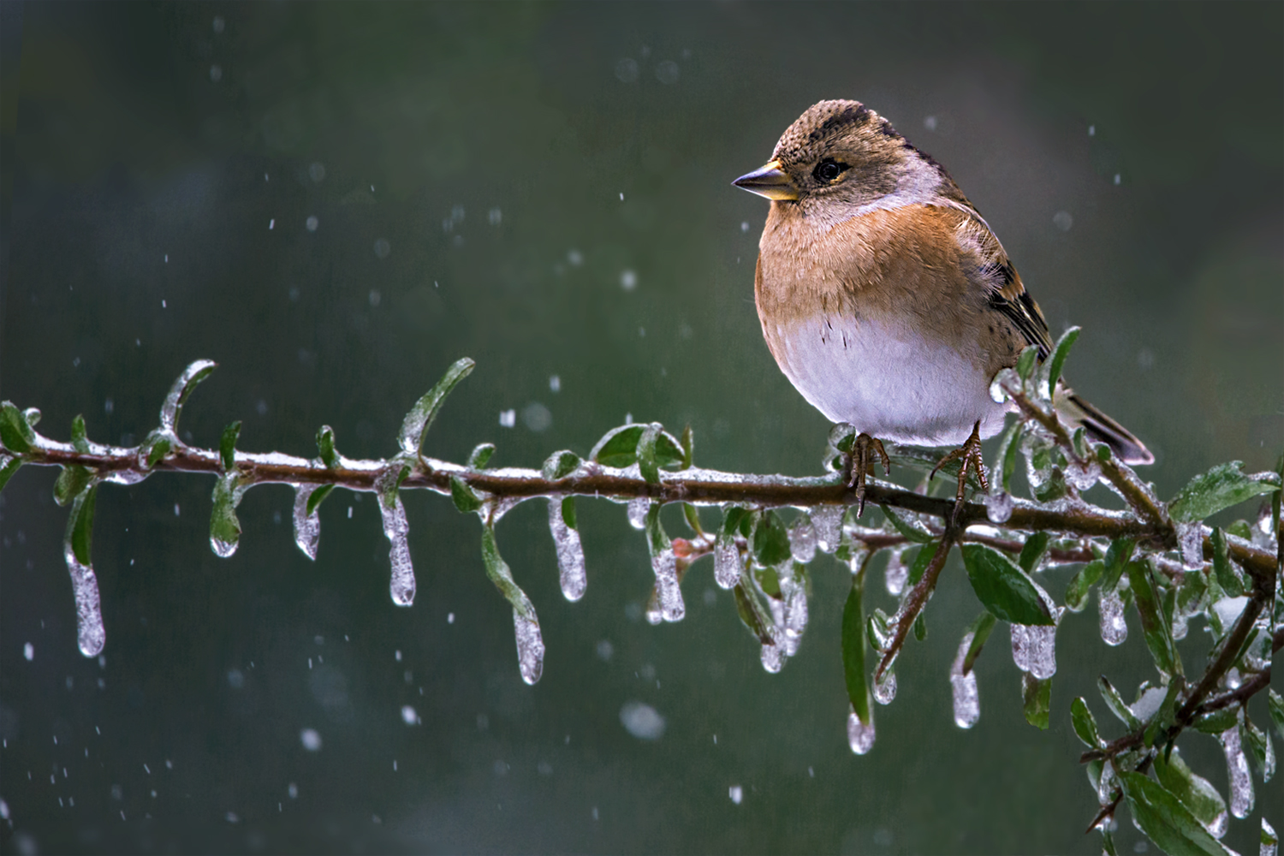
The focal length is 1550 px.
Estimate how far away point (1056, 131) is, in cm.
59.1
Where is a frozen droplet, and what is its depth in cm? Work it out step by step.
Position in the image: (85, 603)
Opposite edges: (69, 537), (95, 656)
Size in the image = √((95 − 69)² + (656 − 537)²) = 122 px
Physical size ≈ 3.2 cm
Distance from the camera = focal length × physical size / size in the image = 1550 × 3.2 / 122 = 40.7 cm
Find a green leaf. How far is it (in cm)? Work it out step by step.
Position in the image: (855, 648)
Opposite edges: (853, 575), (862, 722)
Size in the image = √((862 − 853)² + (722 − 575)²) = 147 px
Physical size ≈ 3.7 cm
Distance from the camera = focal length × physical size / size in the image = 1550 × 3.7 / 147 = 39.0 cm
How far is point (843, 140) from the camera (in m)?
0.49
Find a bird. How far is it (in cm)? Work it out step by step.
Position in the image: (894, 293)
Opposite edges: (782, 135), (1125, 462)
Size in the image = √((1125 − 782)² + (462 − 135)²) = 474 px
Physical size ≈ 14.4 cm
Distance from the camera = focal length × physical size / size in the image = 1550 × 14.4 / 474 = 47.1 cm
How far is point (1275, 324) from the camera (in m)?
0.38
